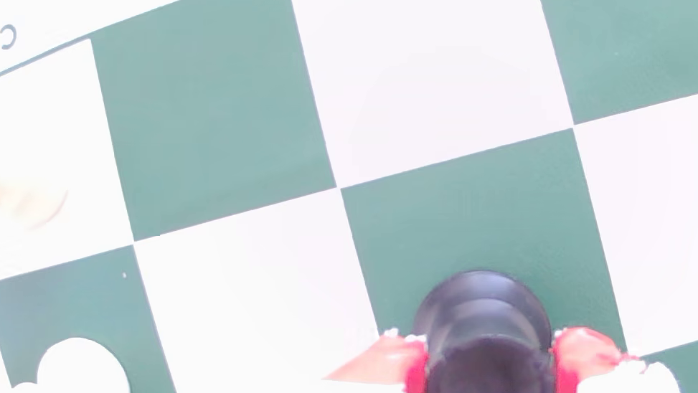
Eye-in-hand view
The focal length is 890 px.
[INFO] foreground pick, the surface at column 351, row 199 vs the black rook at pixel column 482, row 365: the black rook at pixel column 482, row 365
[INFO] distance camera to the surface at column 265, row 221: 142 mm
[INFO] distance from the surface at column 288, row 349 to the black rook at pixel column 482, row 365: 43 mm
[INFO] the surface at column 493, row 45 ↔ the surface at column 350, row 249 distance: 39 mm
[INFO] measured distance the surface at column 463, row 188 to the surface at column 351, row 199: 18 mm
